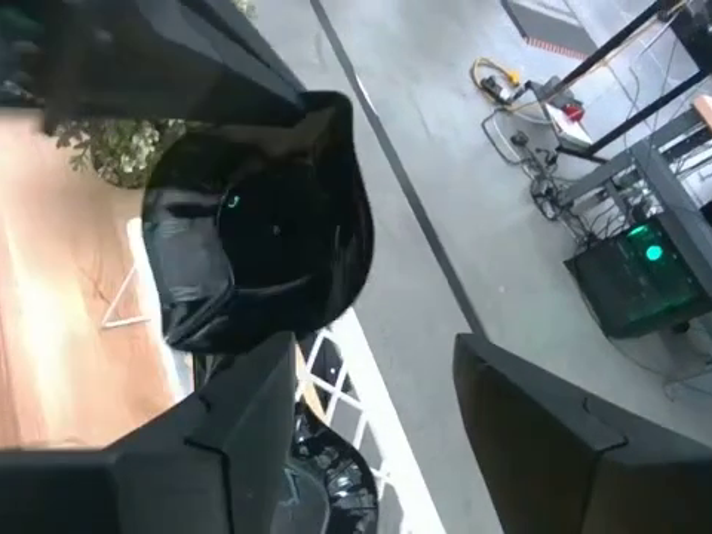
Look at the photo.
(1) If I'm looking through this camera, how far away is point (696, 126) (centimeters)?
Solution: I'd estimate 244 centimeters.
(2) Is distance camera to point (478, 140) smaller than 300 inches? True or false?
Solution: true
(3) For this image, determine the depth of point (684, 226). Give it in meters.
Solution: I'd say 2.30 meters.
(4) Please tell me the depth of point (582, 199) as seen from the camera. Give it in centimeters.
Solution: The camera is 284 centimeters from point (582, 199).
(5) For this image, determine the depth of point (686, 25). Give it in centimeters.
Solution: Approximately 241 centimeters.
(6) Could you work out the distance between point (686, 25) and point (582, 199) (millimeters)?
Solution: Roughly 939 millimeters.
